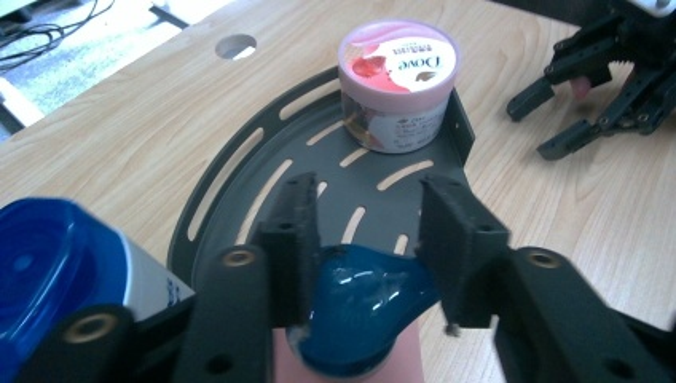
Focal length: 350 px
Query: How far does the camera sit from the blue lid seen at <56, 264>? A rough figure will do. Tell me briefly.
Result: Looks like 9 centimetres.
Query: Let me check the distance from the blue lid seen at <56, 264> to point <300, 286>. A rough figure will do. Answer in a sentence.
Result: That's roughly 6 centimetres.
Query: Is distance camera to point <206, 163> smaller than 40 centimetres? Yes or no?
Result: Yes.
